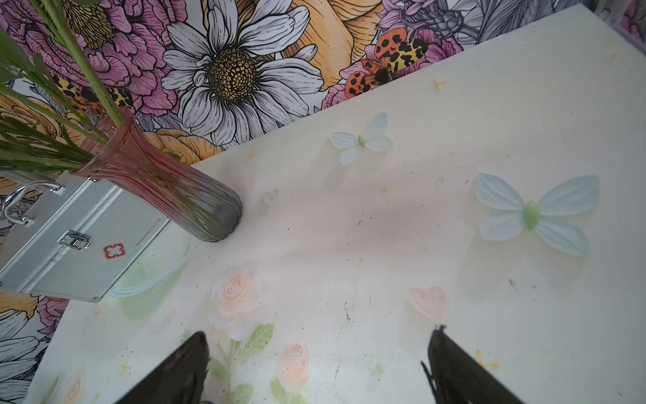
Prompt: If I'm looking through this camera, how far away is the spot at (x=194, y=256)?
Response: 42.8cm

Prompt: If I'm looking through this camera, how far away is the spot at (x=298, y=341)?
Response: 28.0cm

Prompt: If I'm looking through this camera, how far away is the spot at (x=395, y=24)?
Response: 38.0cm

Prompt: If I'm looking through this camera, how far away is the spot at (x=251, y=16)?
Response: 35.7cm

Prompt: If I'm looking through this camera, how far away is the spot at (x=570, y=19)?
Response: 34.3cm

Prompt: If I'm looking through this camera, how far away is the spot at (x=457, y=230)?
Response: 26.9cm

